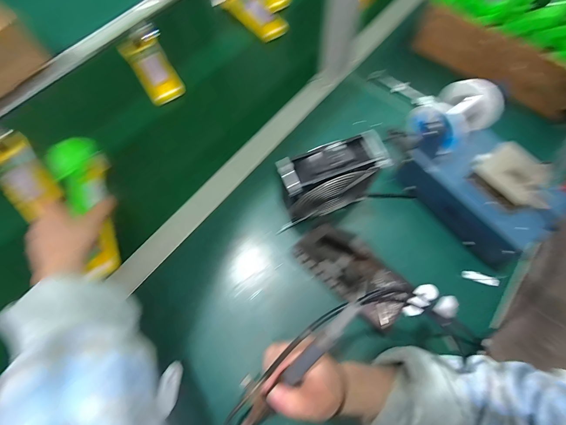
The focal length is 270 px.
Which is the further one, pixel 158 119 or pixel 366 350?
pixel 158 119

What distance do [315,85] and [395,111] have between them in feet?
0.498

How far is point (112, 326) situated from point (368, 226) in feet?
1.137

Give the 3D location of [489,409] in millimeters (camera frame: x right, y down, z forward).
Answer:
(200, 191, 262)

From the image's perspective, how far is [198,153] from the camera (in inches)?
21.21

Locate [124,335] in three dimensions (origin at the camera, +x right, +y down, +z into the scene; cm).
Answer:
(-13.4, 10.4, 23.0)

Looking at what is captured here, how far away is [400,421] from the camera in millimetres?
265

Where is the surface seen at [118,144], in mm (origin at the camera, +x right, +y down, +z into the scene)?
(-291, -120, 477)

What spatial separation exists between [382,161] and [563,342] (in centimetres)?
127.7

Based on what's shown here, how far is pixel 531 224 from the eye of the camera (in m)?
0.325

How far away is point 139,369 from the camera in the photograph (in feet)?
0.726

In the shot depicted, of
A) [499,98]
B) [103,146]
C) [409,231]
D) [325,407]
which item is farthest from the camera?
[103,146]

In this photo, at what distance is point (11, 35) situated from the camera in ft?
1.565

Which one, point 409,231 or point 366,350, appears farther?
point 409,231

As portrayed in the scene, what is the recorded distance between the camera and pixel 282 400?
229 millimetres

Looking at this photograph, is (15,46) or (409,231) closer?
(409,231)

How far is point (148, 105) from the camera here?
49.6 cm

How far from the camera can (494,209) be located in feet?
1.100

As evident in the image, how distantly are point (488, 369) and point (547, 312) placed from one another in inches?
43.90

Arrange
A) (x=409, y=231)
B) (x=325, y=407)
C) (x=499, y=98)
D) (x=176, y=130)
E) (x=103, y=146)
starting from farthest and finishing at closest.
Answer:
1. (x=176, y=130)
2. (x=103, y=146)
3. (x=409, y=231)
4. (x=499, y=98)
5. (x=325, y=407)

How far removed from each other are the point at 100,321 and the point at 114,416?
0.071 m

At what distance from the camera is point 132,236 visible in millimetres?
470

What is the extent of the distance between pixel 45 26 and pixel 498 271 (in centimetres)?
124.8
